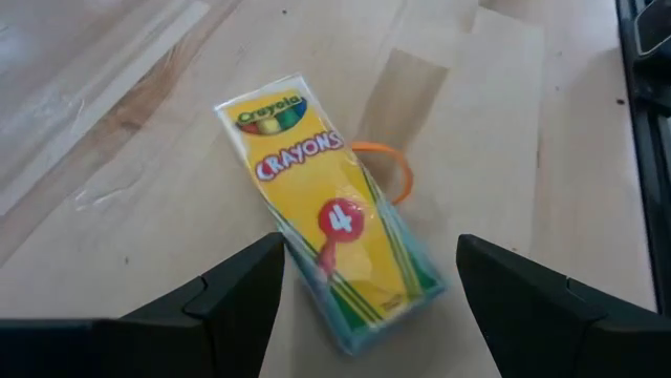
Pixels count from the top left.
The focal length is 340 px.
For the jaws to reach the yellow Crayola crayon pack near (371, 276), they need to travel 0.0 cm to the right, 0.6 cm down and 0.6 cm back.
